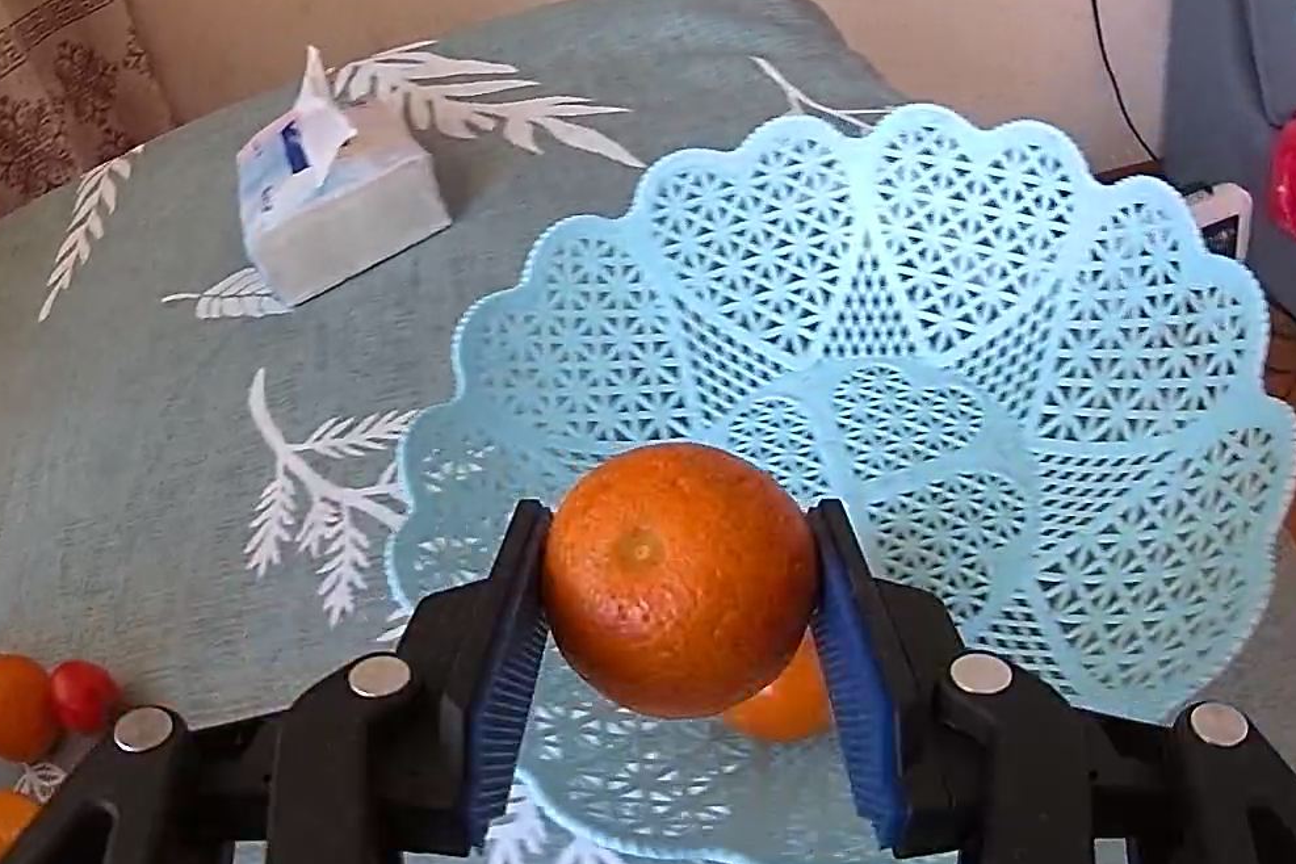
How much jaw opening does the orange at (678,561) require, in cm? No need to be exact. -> 4
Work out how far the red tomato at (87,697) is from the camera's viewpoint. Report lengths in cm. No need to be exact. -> 19
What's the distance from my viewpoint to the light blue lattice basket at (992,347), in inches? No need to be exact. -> 9
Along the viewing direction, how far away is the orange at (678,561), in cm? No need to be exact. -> 10
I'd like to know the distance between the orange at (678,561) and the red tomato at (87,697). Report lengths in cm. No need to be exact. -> 22
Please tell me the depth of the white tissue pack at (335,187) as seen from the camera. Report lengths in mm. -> 335
